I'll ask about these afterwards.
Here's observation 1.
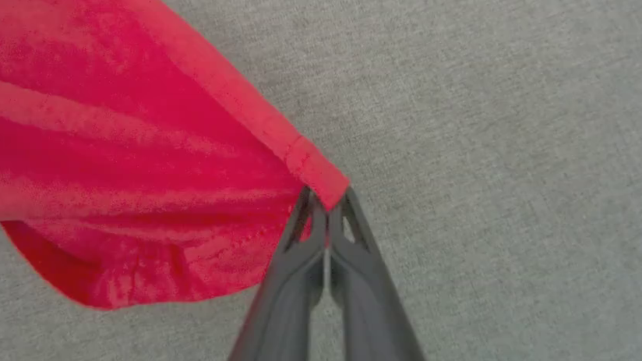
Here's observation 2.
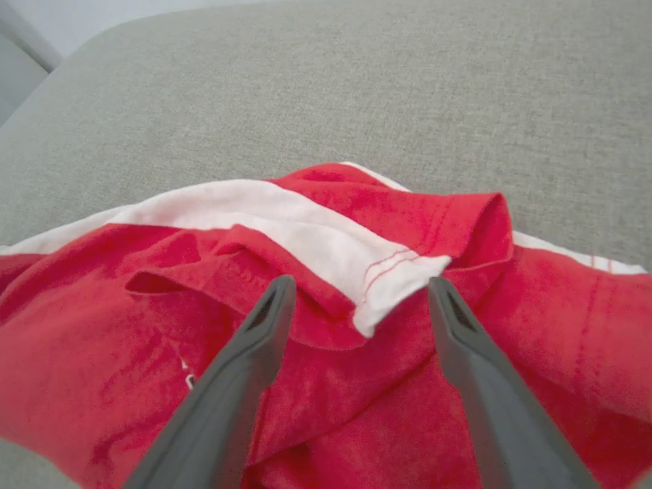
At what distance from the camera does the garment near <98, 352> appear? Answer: 13.7 cm
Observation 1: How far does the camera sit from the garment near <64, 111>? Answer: 13.6 cm
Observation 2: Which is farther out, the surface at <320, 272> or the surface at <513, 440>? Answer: the surface at <320, 272>
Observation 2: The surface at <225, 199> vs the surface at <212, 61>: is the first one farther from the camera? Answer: no
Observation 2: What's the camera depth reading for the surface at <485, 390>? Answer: 6.6 cm
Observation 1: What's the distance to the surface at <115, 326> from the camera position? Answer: 14.6 cm
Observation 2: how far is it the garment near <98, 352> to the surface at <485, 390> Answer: 13.9 cm
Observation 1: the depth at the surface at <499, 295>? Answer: 14.0 cm
